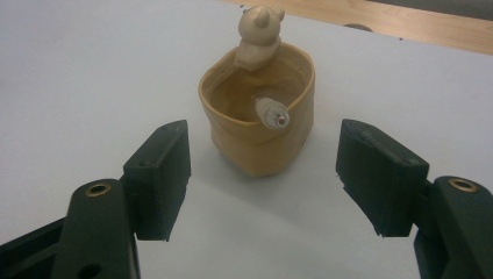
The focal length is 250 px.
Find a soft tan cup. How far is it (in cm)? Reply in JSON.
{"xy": [259, 145], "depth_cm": 16.0}
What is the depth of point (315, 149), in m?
0.218
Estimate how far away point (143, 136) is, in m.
0.236
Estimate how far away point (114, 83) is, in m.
0.278
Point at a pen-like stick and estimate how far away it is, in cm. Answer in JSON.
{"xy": [271, 112], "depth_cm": 13.3}
